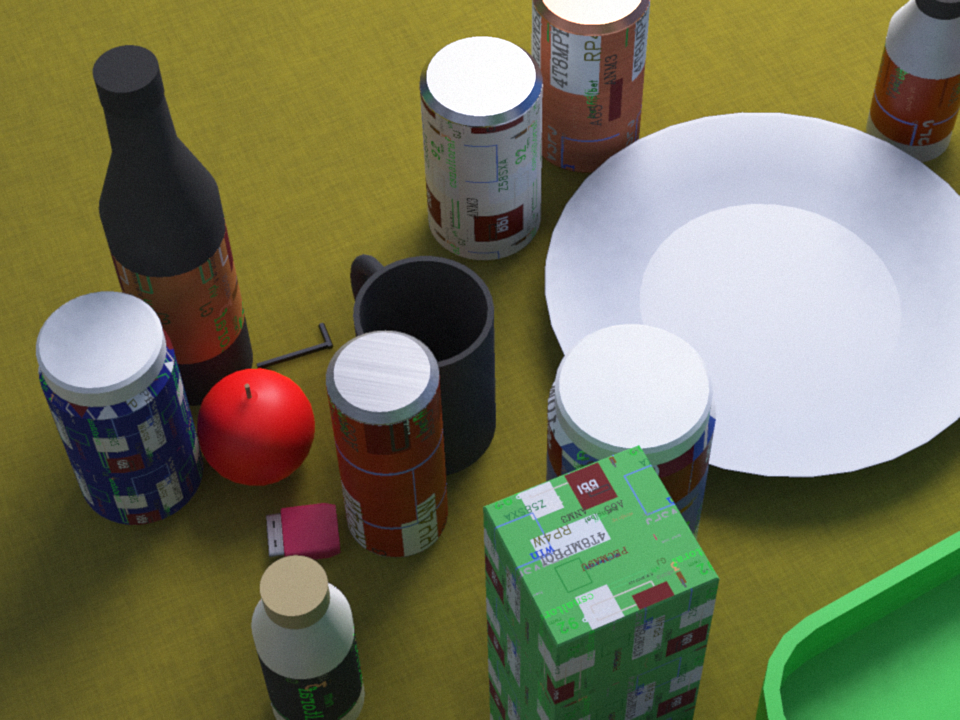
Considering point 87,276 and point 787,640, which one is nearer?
point 787,640

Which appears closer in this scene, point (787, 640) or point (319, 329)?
point (787, 640)

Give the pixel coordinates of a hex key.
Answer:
(301, 352)

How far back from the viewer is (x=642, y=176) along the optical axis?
41.52 inches

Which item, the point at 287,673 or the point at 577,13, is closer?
the point at 287,673

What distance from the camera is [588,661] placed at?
689 mm

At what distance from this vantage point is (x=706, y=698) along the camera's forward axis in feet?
2.89

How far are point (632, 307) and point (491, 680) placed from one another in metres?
0.27

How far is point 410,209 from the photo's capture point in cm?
106.6

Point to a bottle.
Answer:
(307, 644)

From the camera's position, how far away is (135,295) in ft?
3.00

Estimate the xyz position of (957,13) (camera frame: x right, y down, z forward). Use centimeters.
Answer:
(26.5, -19.2, 99.6)

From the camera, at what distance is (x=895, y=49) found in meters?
1.02

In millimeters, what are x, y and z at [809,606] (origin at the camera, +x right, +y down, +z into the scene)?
(167, 125, 910)

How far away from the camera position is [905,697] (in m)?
0.88

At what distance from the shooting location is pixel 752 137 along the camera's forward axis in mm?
1068

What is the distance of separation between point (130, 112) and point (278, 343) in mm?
224

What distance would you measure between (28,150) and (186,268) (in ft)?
0.84

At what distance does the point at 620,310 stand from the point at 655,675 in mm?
322
